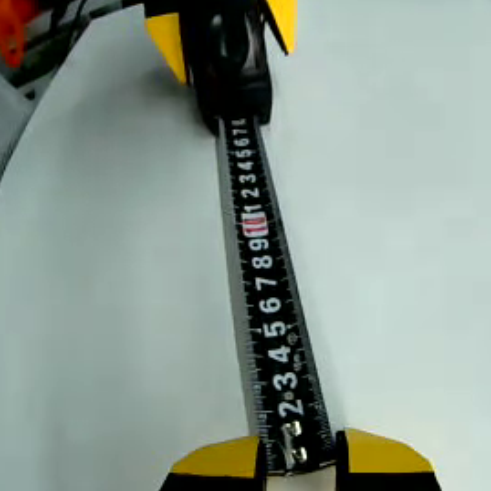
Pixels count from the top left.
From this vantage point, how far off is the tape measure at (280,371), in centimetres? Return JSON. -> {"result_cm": 13}
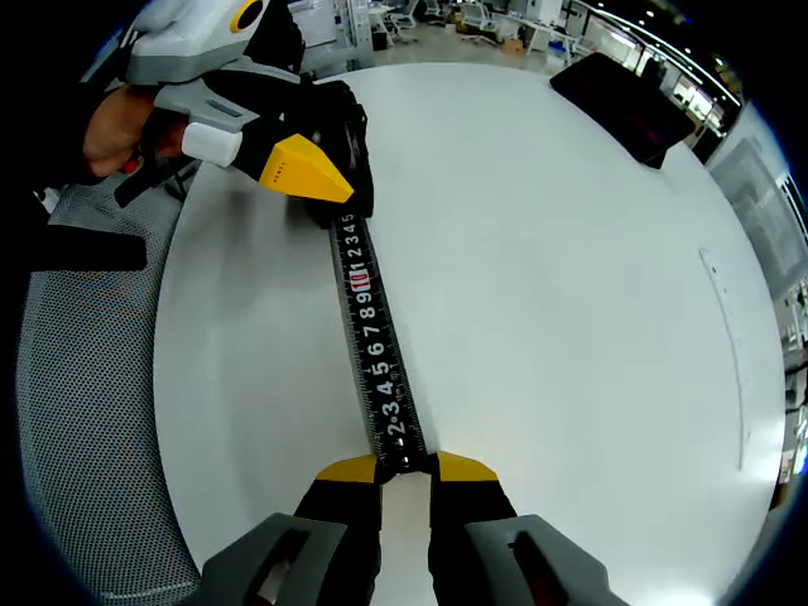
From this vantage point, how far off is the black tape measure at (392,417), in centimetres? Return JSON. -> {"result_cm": 11}
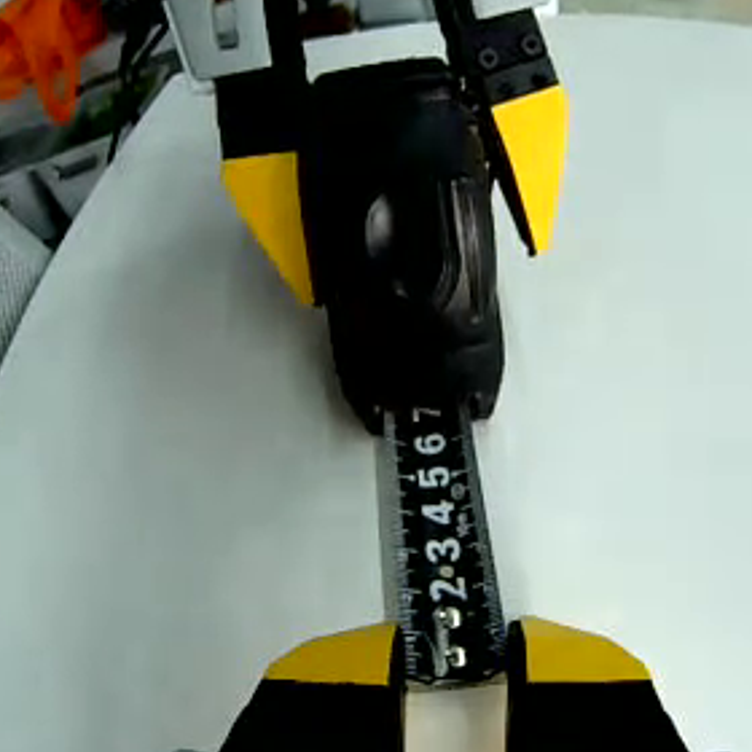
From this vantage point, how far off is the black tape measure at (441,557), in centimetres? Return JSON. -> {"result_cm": 13}
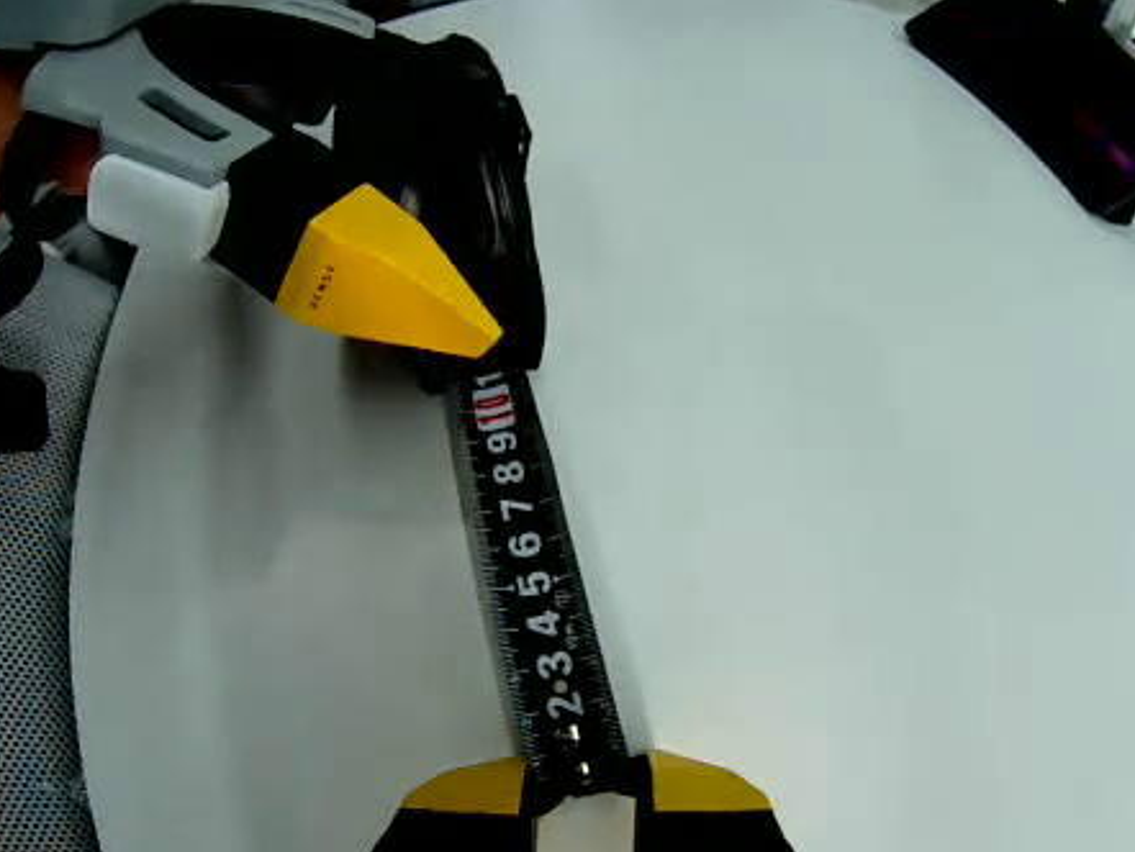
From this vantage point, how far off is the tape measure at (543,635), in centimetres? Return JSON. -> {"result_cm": 12}
